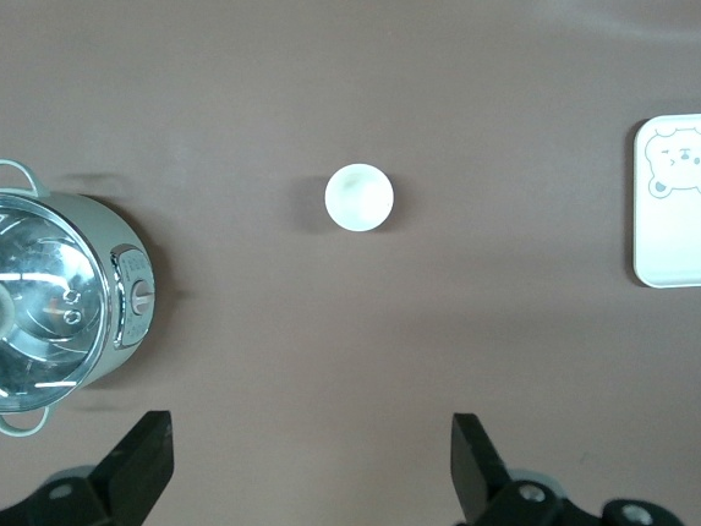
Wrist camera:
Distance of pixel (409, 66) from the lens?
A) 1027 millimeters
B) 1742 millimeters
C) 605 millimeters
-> C) 605 millimeters
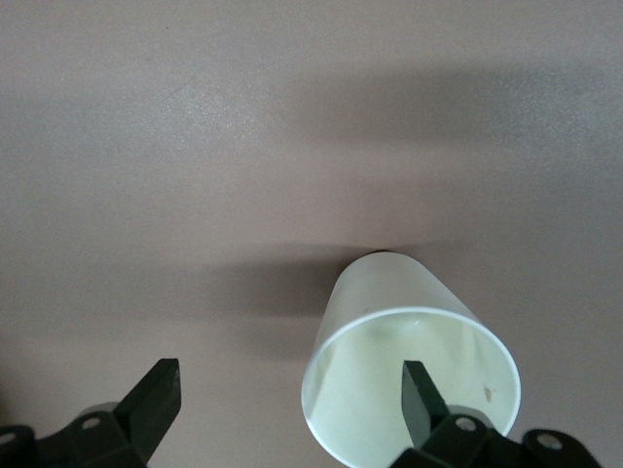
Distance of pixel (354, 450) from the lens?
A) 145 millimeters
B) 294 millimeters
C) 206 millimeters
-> A) 145 millimeters
